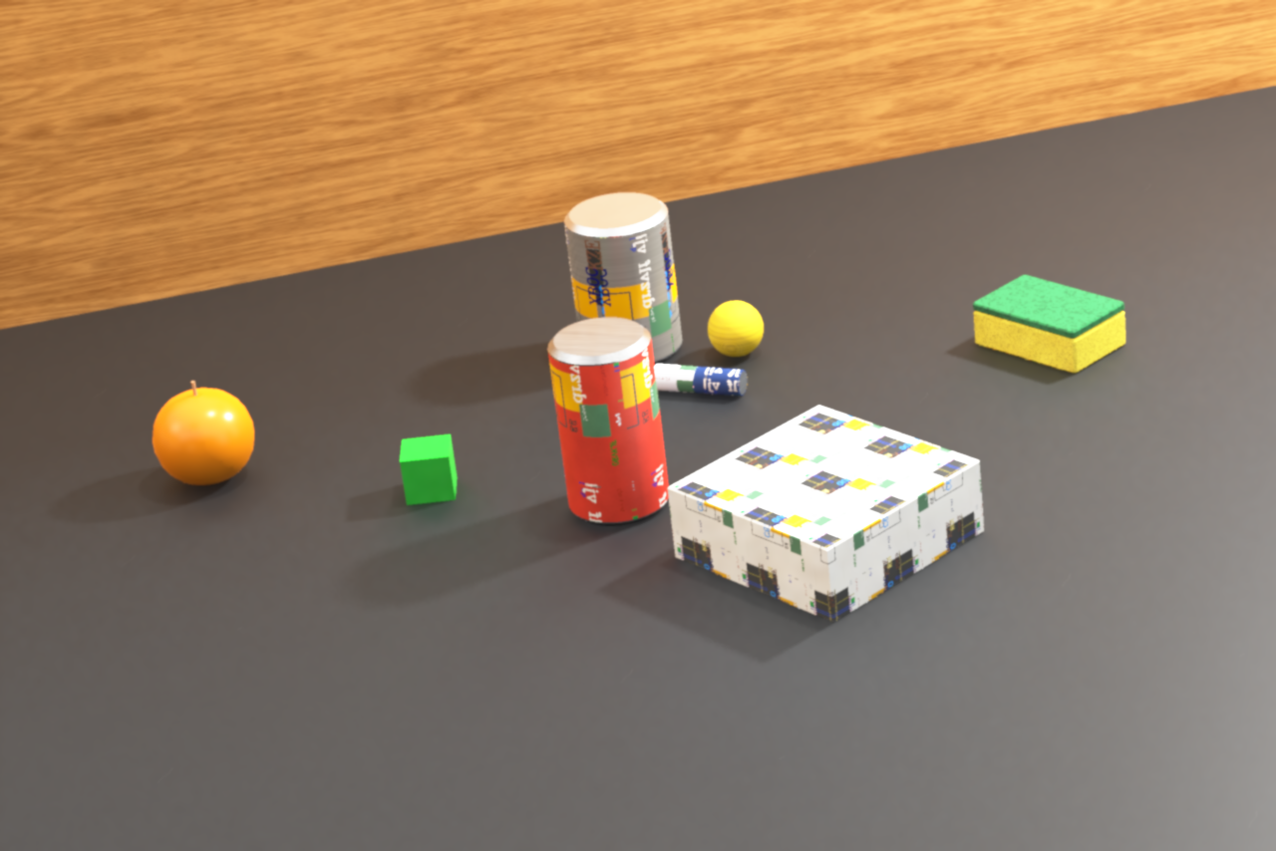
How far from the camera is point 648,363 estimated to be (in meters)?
1.887

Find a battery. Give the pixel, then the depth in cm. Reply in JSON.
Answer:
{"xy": [701, 380], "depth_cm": 207.1}

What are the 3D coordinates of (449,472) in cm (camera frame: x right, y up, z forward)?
(-12.5, -3.1, 196.9)

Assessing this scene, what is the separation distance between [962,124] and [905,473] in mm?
704

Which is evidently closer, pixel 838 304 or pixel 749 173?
pixel 838 304

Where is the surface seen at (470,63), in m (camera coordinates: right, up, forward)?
(-0.133, 0.286, 2.349)

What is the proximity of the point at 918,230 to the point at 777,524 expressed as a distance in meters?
0.565

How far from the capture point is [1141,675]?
66.61 inches

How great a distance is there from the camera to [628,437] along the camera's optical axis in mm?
1891

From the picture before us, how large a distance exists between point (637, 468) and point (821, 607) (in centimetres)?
18.2

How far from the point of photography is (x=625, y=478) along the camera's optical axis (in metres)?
1.902

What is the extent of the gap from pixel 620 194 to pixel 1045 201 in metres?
0.380

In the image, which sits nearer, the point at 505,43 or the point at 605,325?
the point at 605,325

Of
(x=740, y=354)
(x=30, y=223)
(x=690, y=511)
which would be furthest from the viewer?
(x=30, y=223)

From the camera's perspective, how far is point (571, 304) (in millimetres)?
2245

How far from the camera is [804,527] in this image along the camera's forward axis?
70.28 inches

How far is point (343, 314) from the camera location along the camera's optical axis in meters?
2.275

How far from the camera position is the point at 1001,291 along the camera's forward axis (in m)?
2.102
